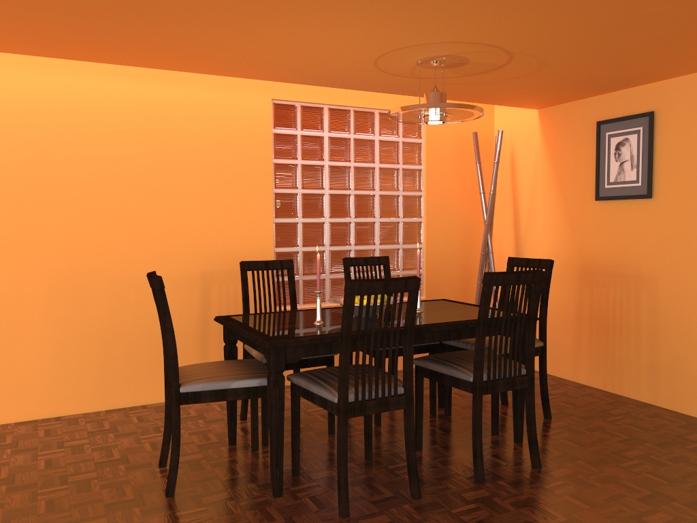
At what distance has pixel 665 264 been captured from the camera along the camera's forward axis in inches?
124

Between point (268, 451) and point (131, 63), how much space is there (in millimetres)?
1839

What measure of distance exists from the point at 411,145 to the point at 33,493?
2886mm

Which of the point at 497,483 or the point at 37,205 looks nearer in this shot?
the point at 497,483

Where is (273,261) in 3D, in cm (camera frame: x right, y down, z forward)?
(-38, 0, 309)

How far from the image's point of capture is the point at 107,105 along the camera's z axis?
3.14m

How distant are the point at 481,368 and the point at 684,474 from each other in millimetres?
912

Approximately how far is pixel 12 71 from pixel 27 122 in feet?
0.82

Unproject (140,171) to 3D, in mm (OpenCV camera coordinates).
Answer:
(-1112, -482, 3229)

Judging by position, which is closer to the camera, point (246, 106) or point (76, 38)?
point (76, 38)

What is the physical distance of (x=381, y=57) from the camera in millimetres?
2664

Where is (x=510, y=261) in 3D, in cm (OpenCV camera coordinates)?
(86, 0, 321)

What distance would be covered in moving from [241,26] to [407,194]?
6.51ft

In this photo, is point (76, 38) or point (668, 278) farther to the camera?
point (668, 278)

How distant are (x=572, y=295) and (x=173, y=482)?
260 cm

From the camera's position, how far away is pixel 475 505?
2.10m

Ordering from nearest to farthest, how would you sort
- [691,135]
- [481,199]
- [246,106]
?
1. [691,135]
2. [246,106]
3. [481,199]

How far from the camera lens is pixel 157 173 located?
3270mm

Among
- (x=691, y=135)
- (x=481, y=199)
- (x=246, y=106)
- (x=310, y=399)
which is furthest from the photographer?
(x=481, y=199)

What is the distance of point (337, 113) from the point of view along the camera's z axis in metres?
3.76

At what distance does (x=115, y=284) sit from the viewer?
3203 mm

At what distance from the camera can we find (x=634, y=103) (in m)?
3.29

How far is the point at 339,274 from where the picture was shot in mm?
3813
